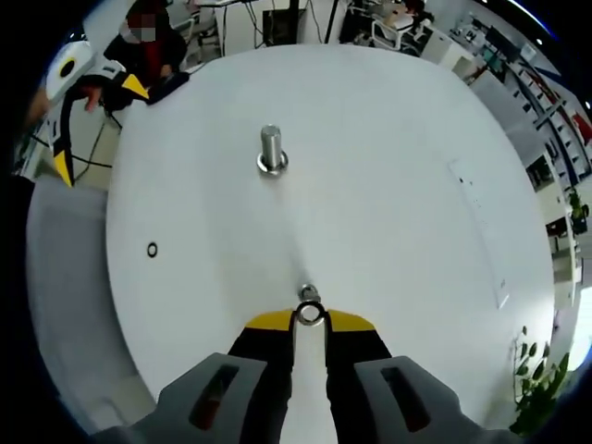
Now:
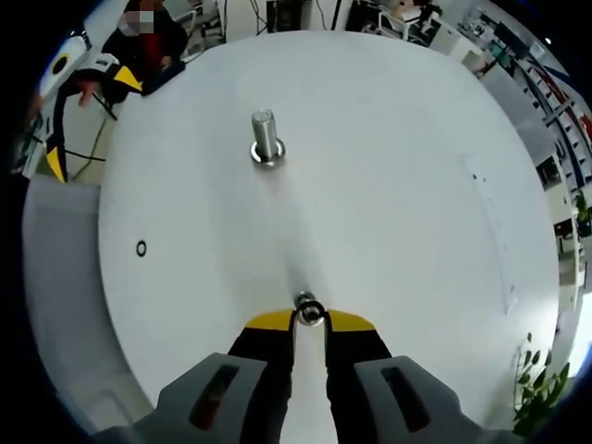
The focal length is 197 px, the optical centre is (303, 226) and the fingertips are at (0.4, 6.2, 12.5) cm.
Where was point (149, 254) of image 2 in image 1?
[159, 256]
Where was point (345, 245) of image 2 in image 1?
[341, 246]
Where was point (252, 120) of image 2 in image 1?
[261, 134]
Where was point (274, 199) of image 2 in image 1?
[277, 205]
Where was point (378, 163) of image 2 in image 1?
[371, 171]
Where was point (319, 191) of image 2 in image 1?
[318, 197]
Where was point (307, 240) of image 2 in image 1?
[308, 242]
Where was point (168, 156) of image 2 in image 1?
[177, 164]
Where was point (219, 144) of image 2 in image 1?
[226, 154]
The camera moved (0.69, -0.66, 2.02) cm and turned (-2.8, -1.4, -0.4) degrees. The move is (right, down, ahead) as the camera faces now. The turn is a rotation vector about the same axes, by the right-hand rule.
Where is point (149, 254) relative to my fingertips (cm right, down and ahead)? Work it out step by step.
Same point in image 1: (159, 256)
Lens distortion: too large to triangulate
Depth by eye ≈ 16.9 cm
Right of the camera ≈ -17.2 cm
Down from the camera ≈ 3.1 cm
From the fingertips = (right, down, depth) - fingertips = (-17.2, 3.1, 16.9) - (0.4, 6.2, 12.5) = (-17.6, -3.1, 4.4) cm
Would the fingertips close on that exact spot? no
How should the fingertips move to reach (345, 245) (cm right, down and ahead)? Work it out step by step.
Same point in image 1: (341, 246)
Lens distortion: small
With the camera's turn undone = (341, 246) rotated by (2.8, 1.4, 0.4) degrees = (346, 237)
Shift in y = 237 - 245 = -8 px, too small to triangulate
Depth by eye ≈ 18.6 cm
Right of the camera = (x - centre x) × depth / focal length = (345 - 303) × 18.6 / 197 = 4.0 cm
Down from the camera = (y - centre y) × depth / focal length = (245 - 226) × 18.6 / 197 = 1.8 cm
From the fingertips = (right, down, depth) - fingertips = (4.0, 1.8, 18.6) - (0.4, 6.2, 12.5) = (3.6, -4.4, 6.1) cm
Would the fingertips close on that exact spot? no
